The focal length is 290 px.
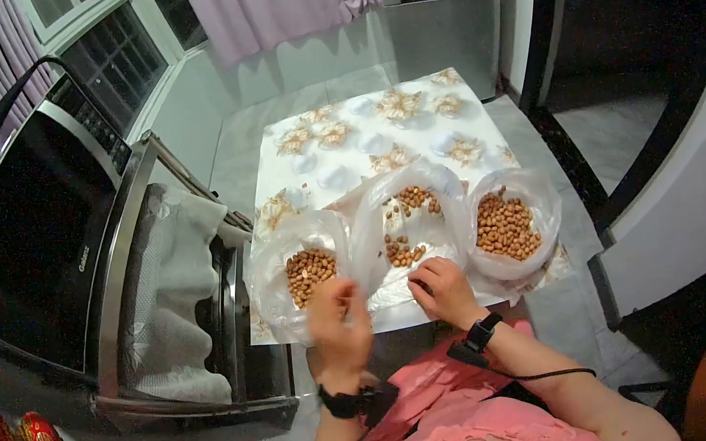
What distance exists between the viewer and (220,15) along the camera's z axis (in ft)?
3.888

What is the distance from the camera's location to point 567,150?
42.43 inches

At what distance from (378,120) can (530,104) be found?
1030mm

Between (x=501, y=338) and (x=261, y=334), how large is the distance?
16.67 inches

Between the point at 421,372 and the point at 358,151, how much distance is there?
0.536 metres

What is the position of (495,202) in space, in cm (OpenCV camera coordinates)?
(27.5, -3.1, 51.2)

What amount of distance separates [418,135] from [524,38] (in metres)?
0.926

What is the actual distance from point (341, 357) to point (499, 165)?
0.503 m

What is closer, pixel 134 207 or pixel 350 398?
pixel 350 398

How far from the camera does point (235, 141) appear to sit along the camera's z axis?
1796 mm

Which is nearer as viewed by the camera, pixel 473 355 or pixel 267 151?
pixel 473 355

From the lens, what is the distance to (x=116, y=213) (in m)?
0.407

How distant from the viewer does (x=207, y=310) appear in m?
0.686

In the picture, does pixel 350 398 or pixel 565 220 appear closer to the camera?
pixel 350 398

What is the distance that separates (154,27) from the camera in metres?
1.188

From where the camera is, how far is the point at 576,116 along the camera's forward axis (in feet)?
3.424

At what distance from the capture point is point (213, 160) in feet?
5.840

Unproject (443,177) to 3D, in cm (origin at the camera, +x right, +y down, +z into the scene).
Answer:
(13.7, -6.4, 42.2)

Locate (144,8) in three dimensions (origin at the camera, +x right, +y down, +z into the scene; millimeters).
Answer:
(-1249, -1200, 1025)

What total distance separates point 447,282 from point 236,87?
71.27 inches

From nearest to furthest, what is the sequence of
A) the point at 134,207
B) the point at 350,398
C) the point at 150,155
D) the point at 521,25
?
the point at 350,398, the point at 134,207, the point at 150,155, the point at 521,25

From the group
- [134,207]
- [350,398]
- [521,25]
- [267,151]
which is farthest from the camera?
[521,25]

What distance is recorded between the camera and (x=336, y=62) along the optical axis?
1.615m
